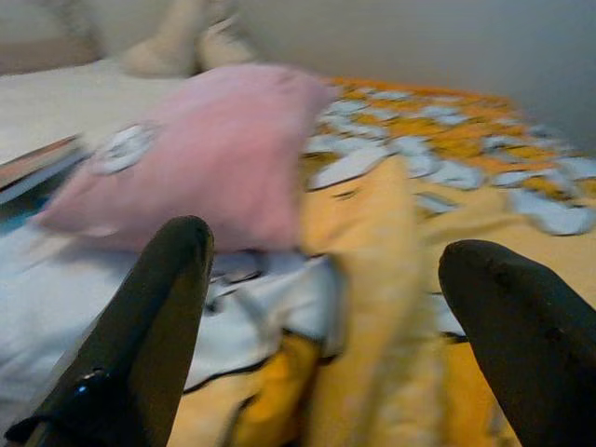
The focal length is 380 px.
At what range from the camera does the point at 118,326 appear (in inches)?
2.38

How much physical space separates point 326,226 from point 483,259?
26.0 cm

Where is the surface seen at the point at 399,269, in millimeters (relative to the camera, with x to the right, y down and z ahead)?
(73, 34, 272)

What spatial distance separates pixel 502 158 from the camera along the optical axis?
72.3 centimetres

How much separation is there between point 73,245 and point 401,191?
1.183ft

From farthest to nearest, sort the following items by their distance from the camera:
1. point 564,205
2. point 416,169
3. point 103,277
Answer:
point 416,169
point 564,205
point 103,277

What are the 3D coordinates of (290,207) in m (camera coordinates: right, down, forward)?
(-0.006, -0.013, 0.350)

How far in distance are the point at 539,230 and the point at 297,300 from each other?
14.40 inches

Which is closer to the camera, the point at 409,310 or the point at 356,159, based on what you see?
the point at 409,310

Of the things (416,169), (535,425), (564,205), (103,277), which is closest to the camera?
(535,425)

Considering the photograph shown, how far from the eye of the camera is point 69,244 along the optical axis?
0.427 m

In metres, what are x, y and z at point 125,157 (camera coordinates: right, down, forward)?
(-0.169, -0.063, 0.374)

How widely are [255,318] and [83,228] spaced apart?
0.659ft

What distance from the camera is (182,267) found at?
0.077m

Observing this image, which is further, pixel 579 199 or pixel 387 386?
pixel 579 199

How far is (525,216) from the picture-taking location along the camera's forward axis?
502mm

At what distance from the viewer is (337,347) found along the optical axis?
0.256 m

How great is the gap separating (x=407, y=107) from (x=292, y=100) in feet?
2.214

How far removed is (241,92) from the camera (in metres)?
0.438

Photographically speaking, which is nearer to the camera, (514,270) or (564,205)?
(514,270)

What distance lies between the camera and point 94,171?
374 mm

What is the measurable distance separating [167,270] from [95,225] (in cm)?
33.4

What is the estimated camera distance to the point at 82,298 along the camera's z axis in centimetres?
37.4
